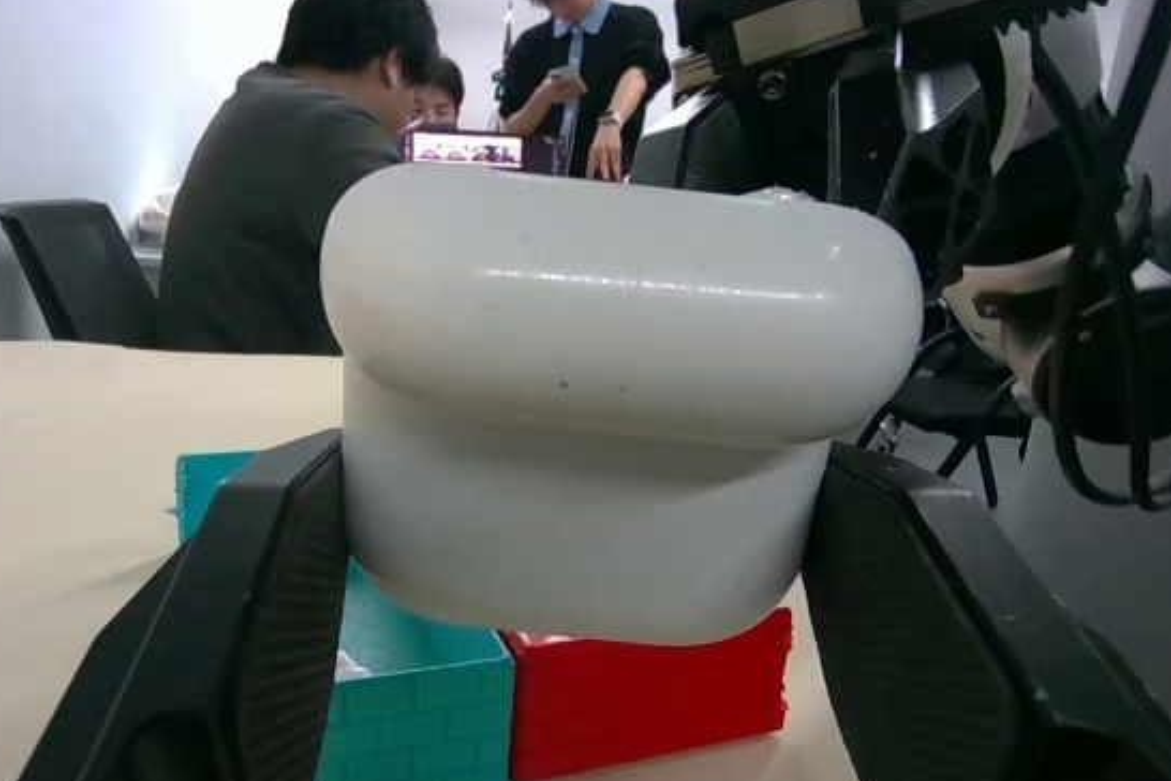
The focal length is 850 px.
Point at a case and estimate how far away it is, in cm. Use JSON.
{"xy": [614, 404], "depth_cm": 7.5}
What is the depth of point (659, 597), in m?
0.086
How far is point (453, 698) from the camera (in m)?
0.198
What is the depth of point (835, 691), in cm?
8.8
